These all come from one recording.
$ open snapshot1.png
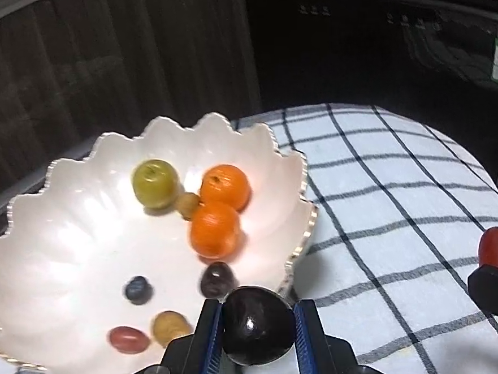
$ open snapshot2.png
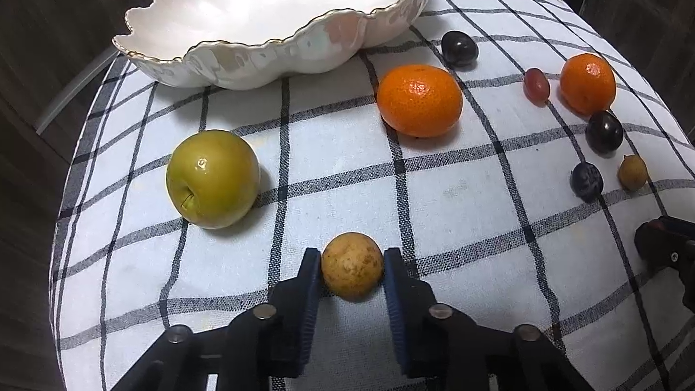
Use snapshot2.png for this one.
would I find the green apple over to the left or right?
Left.

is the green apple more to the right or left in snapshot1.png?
Left.

